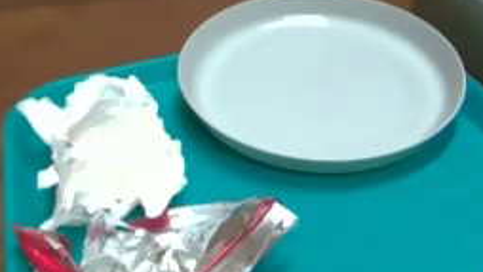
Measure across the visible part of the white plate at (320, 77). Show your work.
Physical span ≈ 18.7 cm
Edges: (181, 82), (464, 82)
Apparent span = 464 − 181 = 283 px
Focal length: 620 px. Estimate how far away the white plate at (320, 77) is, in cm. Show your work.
Distance = focal length × physical span / apparent span = 620 × 18.7 / 283 = 41.0 cm
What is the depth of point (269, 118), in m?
0.41
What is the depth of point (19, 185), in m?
0.36
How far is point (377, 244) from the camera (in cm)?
31.5
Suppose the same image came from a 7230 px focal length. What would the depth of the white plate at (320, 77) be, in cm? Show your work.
Distance = focal length × physical span / apparent span = 7230 × 18.7 / 283 = 477.7 cm
